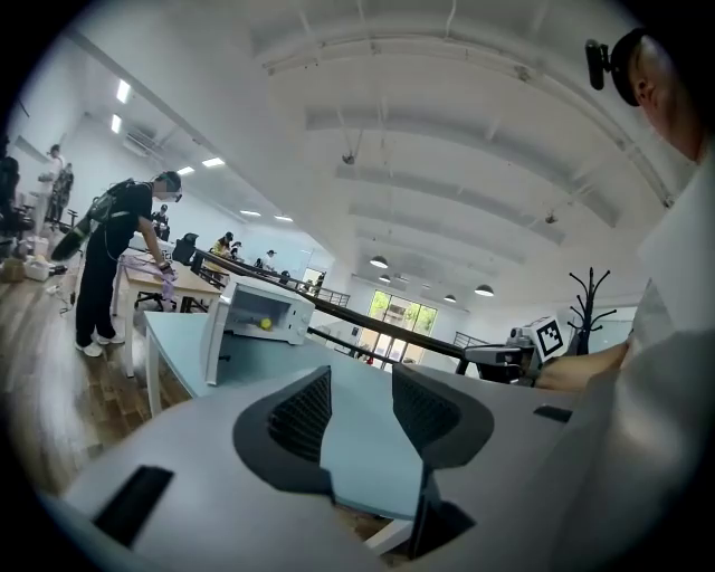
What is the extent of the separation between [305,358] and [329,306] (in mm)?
422

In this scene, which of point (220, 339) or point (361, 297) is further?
point (361, 297)

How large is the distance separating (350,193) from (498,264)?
15.793ft

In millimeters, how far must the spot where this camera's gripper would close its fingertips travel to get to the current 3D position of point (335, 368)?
765

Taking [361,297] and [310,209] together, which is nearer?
[310,209]

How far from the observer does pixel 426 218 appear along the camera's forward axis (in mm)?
3997

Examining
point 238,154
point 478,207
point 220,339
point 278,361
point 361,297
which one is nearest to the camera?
point 220,339

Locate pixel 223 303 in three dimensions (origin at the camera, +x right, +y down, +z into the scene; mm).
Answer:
(-325, 43, 343)

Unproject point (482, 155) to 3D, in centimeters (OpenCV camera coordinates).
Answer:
(190.9, -201.9, 188.8)

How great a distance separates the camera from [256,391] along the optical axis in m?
0.407

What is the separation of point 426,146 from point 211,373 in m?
3.469

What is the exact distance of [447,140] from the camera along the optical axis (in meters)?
1.754

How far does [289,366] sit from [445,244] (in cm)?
511.8

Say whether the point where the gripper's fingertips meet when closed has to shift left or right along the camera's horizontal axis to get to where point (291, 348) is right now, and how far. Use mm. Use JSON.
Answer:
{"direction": "left", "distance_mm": 359}

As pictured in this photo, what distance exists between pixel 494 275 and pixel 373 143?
5401 mm

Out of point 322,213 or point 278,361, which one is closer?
point 278,361

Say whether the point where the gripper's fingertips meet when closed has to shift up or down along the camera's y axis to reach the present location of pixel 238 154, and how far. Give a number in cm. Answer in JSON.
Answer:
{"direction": "up", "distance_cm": 163.6}

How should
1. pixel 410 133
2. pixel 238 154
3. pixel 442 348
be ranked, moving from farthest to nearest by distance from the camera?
pixel 410 133
pixel 238 154
pixel 442 348

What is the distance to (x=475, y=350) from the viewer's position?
0.273m

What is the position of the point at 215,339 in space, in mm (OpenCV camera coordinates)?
(-359, 134, 336)

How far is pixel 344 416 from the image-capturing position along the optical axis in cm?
44.4

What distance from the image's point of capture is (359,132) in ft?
6.926

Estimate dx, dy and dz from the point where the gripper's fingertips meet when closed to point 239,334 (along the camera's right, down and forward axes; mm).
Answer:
(-568, 178, 571)

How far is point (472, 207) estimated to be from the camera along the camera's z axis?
3071 mm

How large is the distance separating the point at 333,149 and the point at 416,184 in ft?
5.951

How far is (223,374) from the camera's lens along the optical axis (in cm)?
40.3

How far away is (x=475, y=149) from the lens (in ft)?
6.010
